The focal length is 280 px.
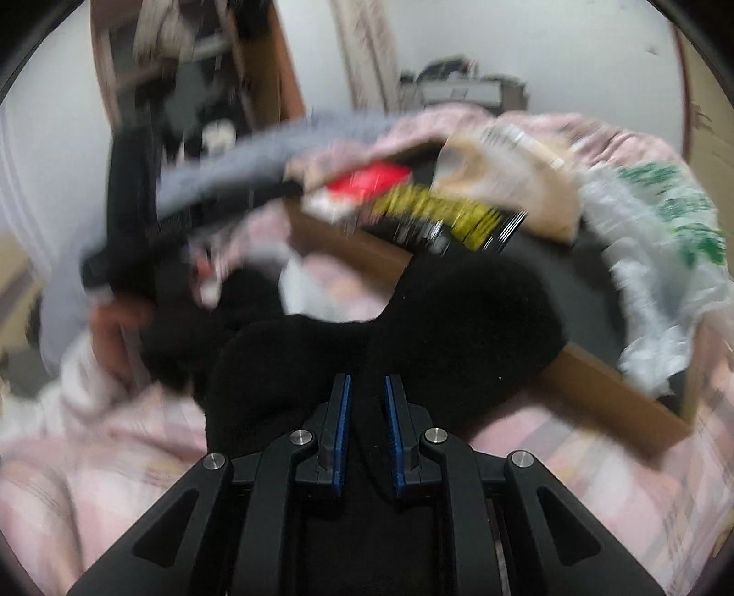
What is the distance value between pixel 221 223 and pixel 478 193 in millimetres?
182

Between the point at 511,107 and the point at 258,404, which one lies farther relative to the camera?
the point at 511,107

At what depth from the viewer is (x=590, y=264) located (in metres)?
0.14

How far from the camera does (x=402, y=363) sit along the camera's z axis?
11.1 cm

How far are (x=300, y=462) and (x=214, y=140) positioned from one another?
73.16 inches

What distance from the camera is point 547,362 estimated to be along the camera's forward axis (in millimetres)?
99

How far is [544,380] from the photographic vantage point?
0.10m

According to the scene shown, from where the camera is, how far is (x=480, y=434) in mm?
98

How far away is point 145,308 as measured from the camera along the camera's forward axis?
0.14m

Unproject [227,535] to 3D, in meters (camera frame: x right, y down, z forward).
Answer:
(-0.036, 0.058, 0.050)

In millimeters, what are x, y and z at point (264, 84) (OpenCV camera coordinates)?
(-689, -1568, 1365)

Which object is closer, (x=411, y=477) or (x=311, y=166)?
(x=411, y=477)

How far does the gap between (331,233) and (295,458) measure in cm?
14.9

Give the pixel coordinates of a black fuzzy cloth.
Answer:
[367,339]

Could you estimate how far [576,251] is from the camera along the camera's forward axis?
153 millimetres

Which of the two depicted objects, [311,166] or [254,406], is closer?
[254,406]

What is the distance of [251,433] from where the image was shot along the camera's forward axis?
9.7cm

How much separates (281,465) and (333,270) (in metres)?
0.14
